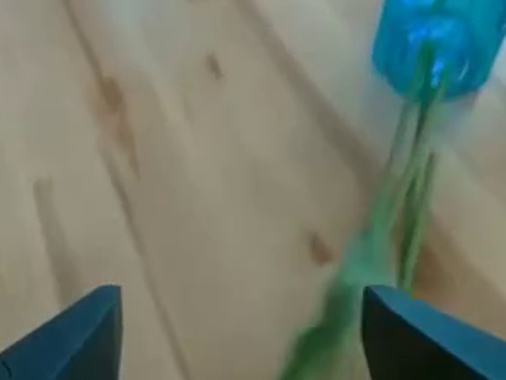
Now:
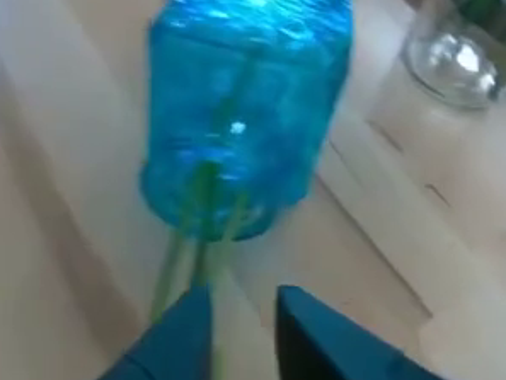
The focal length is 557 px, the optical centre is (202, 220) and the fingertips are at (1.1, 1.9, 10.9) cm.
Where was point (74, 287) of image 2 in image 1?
[331, 138]
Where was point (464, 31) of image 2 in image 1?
out of view
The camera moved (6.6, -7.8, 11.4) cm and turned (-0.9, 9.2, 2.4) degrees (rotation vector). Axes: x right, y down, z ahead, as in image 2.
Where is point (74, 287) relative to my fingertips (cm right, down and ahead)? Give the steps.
Same point in image 1: (331, 138)
Lens distortion: small
Without the rotation = (331, 138) rotated by (0.9, -9.2, -2.4) degrees = (236, 128)
Disparity in x = 236 - 74 = 162 px
Pixels from centre = 236 - 202 = 34 px
Depth = (focal length · move right - pixels from centre · move ahead) / disparity = (557 · 6.6 - 34 · 11.4) / 162 = (3676.2 - 387.6) / 162 = 3288.6 / 162 = 20.3 cm
Right of the camera = (x - centre x) · depth / focal length = (74 - 202) · 20.3 / 557 = -4.7 cm
Down from the camera = (y - centre y) · depth / focal length = (287 - 220) · 20.3 / 557 = 2.4 cm
Offset = (right, down, depth) - fingertips = (-4.7, 2.4, 20.3) - (1.1, 1.9, 10.9) = (-5.8, 0.5, 9.4) cm
Between the fingers? no
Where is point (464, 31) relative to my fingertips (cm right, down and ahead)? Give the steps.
Same point in image 1: out of view, so can't triangulate
Depth ≈ 23.8 cm
Right of the camera ≈ 11.3 cm
Down from the camera ≈ -8.2 cm
Offset = (right, down, depth) - fingertips = (11.3, -8.2, 23.8) - (1.1, 1.9, 10.9) = (10.2, -10.1, 12.9) cm
Between the fingers? no
